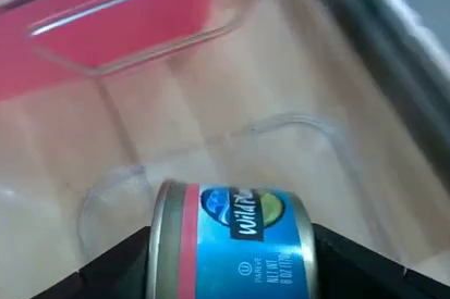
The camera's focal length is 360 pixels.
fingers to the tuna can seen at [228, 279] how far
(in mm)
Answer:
26mm
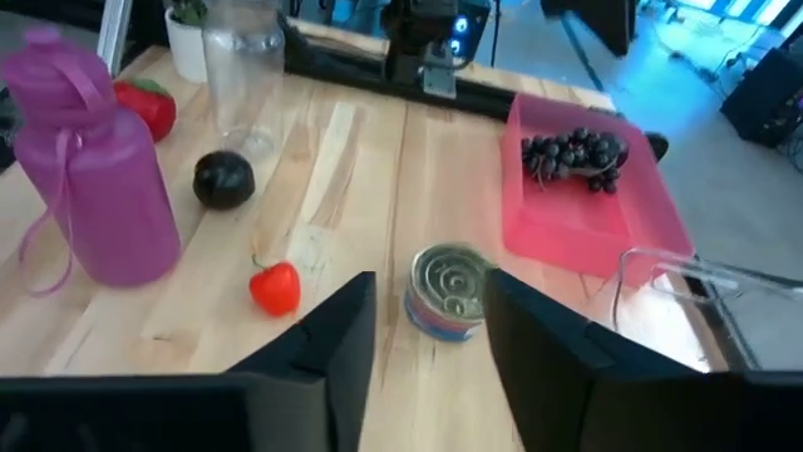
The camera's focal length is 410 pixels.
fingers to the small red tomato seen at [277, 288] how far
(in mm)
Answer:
250mm
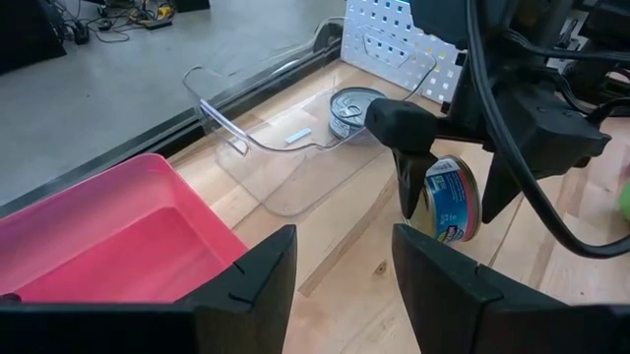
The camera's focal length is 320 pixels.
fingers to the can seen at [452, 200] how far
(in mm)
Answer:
189mm
